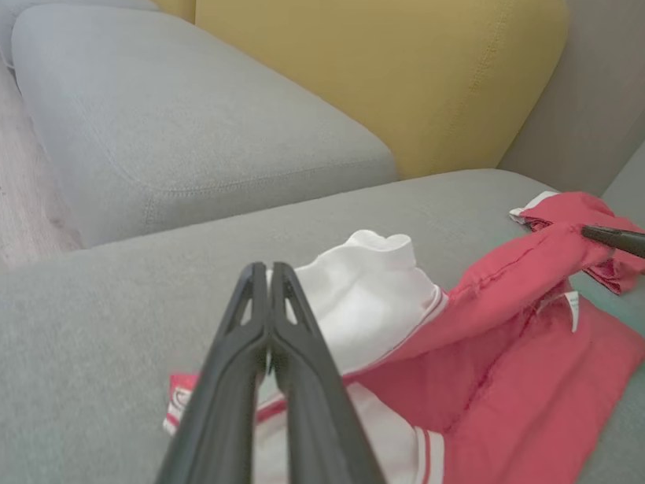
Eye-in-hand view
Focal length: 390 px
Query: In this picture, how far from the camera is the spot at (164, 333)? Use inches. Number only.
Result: 10.5
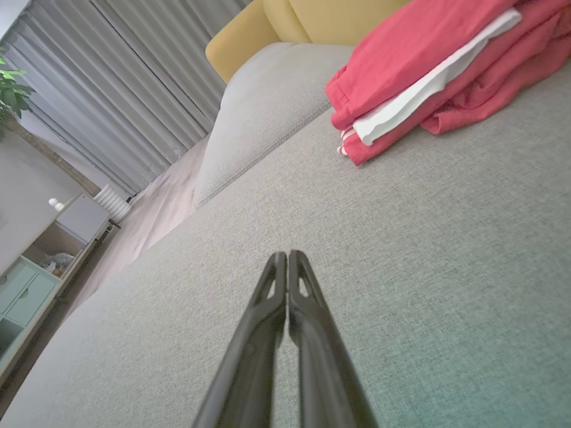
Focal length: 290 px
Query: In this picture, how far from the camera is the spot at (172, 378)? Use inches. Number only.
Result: 8.4
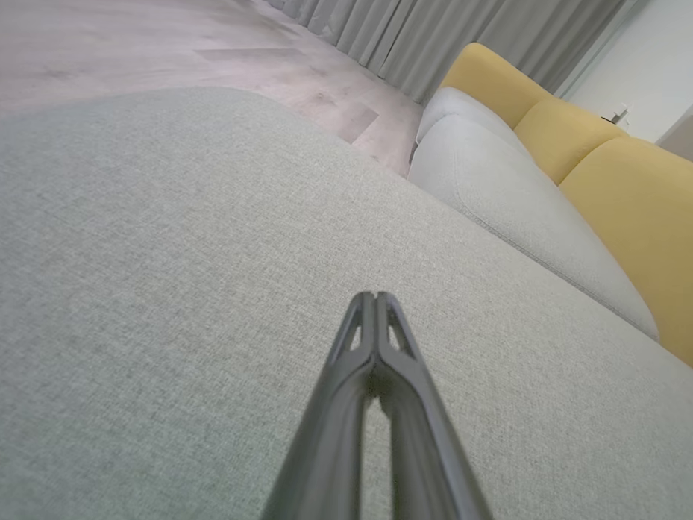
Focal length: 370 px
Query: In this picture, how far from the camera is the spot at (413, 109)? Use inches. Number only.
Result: 123.6
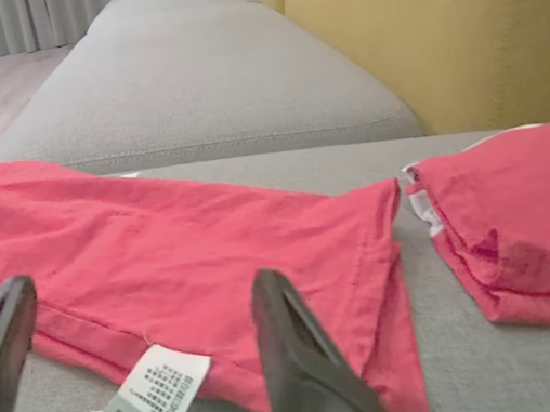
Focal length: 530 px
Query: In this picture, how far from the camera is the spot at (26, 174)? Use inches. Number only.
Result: 12.5
